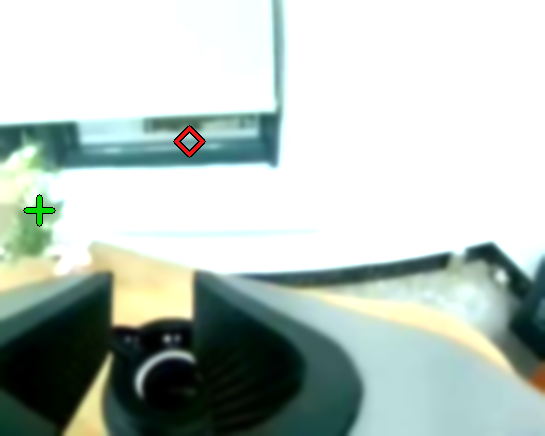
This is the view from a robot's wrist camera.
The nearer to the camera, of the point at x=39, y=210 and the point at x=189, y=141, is the point at x=39, y=210.
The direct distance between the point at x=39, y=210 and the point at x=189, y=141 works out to nine hundred twenty-two millimetres.
